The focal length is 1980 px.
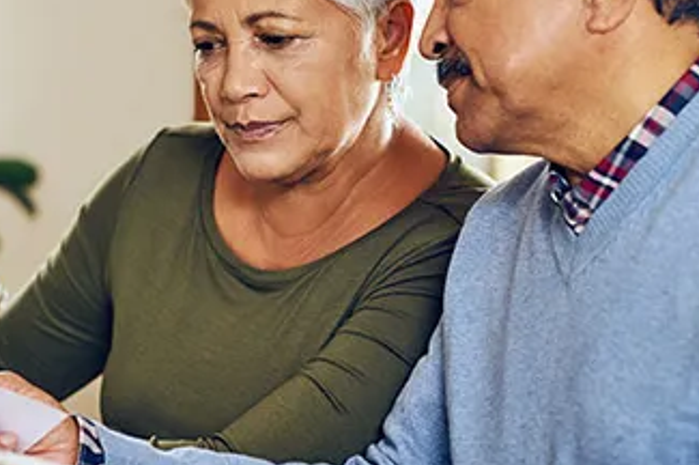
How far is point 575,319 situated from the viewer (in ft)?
5.05

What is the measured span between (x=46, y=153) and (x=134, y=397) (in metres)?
2.32

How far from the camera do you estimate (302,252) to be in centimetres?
207

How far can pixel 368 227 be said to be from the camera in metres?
2.04

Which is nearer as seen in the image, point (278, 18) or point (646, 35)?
point (646, 35)

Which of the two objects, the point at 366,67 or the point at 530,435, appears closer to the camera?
the point at 530,435

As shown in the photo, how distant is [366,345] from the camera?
6.28 ft

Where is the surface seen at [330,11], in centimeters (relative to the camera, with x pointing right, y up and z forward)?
(-2, 22, 198)

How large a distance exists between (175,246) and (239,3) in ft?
1.07

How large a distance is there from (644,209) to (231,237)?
0.72m

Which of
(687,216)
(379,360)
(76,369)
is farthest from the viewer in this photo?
(76,369)

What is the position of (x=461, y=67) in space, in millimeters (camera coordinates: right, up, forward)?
(91, 134, 1616)

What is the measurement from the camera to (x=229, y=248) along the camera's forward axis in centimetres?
212

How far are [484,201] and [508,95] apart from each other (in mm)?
199

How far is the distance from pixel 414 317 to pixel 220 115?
0.98ft

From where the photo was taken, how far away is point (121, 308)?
86.4 inches

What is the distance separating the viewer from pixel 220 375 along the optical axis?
6.73 ft

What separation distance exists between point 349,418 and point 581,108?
0.46 m

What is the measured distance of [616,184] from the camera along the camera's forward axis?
60.6 inches

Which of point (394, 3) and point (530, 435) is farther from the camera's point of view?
point (394, 3)

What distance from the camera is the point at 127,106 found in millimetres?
4040

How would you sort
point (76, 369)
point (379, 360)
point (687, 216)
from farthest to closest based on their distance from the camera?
point (76, 369)
point (379, 360)
point (687, 216)

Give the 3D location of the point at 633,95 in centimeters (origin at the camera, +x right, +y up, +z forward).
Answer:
(22, 11, 155)
